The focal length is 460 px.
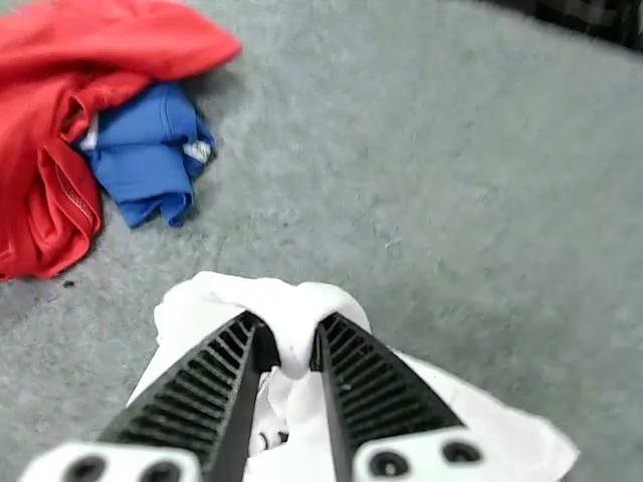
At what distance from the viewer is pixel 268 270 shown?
1.054ft

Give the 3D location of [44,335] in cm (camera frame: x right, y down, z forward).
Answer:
(-17.5, 6.8, 30.6)

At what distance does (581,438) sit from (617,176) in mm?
189

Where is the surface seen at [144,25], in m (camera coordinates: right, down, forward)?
(-0.118, -0.151, 0.332)

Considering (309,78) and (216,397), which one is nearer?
(216,397)

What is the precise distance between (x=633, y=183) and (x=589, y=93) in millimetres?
81

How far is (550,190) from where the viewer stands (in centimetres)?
33.7

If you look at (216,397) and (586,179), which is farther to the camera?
(586,179)

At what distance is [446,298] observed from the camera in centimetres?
30.9

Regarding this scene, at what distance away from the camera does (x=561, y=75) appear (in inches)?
14.63

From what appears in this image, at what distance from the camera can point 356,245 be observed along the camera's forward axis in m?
0.326

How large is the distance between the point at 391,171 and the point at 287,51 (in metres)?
0.137

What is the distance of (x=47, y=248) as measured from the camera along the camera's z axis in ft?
1.016

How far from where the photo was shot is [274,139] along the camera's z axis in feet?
1.170

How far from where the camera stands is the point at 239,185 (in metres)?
0.344

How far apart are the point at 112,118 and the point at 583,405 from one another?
14.49 inches

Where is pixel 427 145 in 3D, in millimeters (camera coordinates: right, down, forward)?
(92, -69, 352)

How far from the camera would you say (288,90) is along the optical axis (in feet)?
1.218

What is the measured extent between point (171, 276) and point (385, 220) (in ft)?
0.516

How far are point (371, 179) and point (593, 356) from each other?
18.9 cm
